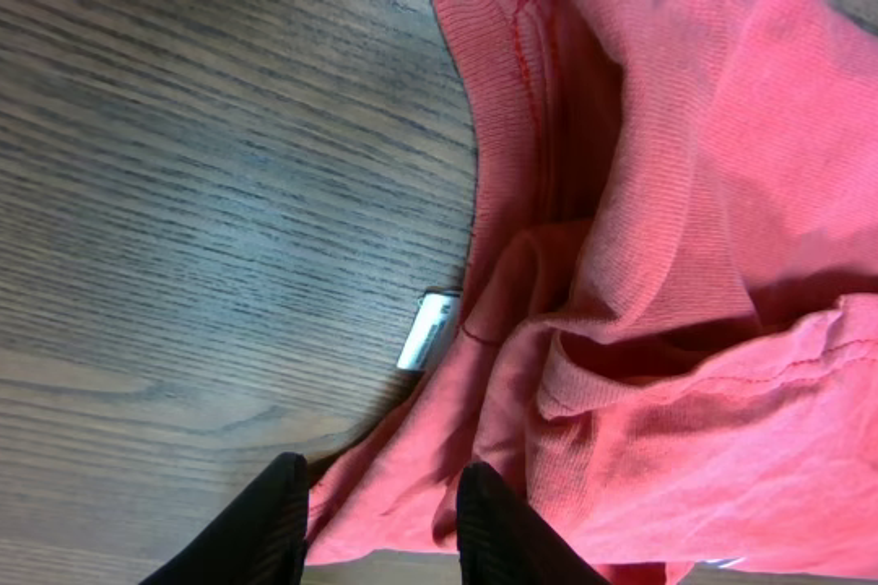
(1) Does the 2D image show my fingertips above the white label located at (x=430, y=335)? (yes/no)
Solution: no
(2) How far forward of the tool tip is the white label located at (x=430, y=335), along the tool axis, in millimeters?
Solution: 70
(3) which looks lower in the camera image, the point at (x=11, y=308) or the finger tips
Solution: the finger tips
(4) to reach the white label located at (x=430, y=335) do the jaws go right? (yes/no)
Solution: yes
